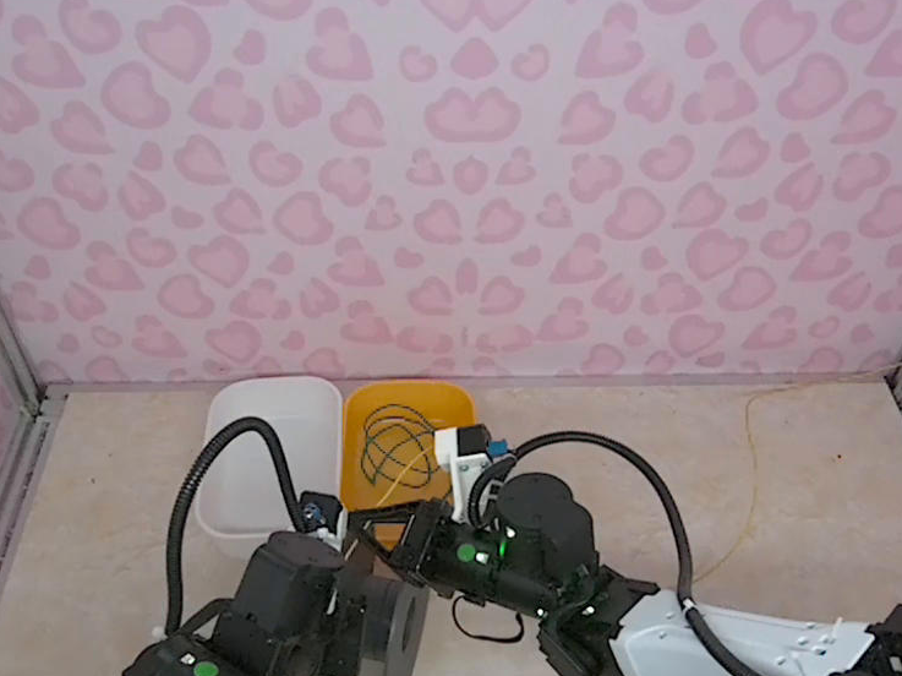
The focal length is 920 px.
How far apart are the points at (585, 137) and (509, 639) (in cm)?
56.3
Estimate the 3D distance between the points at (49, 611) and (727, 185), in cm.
90.5
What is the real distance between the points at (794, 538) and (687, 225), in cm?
38.8
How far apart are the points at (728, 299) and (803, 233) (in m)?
0.120
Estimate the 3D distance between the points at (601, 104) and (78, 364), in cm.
75.1
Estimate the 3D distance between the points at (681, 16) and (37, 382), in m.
0.912
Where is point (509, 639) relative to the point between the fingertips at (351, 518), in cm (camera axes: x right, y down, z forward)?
13.7, 10.0, -4.4
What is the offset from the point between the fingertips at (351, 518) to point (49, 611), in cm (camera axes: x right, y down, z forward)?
-35.3, 11.6, 20.3
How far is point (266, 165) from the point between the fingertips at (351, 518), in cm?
44.6
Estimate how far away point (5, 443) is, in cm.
122.7
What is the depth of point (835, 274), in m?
1.147
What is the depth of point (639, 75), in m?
0.949
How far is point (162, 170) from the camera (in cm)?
102.3
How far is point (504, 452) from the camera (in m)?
0.795
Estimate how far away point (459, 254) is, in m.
1.114
